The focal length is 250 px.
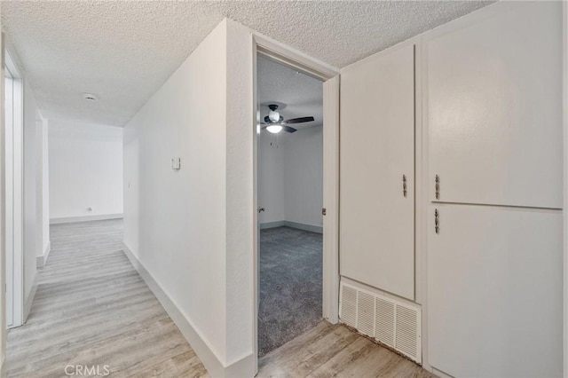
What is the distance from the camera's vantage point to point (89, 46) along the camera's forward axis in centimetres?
181

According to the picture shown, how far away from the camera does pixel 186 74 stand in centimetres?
202

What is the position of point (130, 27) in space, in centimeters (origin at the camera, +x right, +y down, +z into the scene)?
(-97, -103, 158)

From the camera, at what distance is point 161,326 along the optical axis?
2.15 meters

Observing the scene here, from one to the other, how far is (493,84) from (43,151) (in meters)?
5.76

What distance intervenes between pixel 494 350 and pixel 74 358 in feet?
8.81

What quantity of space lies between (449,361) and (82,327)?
9.23 ft

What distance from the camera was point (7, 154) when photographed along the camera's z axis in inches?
82.4

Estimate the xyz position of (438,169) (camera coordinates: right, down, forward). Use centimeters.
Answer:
(99, -13, 158)

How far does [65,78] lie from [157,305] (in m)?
2.40

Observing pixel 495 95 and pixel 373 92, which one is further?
pixel 373 92

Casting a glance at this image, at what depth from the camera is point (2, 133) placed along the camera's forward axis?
4.75 ft

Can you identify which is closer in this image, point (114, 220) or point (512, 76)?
point (512, 76)

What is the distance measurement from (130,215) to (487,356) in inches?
175

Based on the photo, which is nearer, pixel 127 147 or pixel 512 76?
pixel 512 76

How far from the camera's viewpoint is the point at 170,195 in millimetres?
2291

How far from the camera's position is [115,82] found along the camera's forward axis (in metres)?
2.49

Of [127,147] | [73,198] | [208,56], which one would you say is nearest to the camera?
[208,56]

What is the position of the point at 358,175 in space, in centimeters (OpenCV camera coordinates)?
(61, -11, 201)

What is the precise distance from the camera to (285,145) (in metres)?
6.75

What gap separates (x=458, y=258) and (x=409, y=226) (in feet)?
1.07

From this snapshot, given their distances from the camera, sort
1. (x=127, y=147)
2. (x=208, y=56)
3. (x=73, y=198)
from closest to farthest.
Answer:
1. (x=208, y=56)
2. (x=127, y=147)
3. (x=73, y=198)

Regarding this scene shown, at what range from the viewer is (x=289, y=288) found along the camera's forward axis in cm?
290
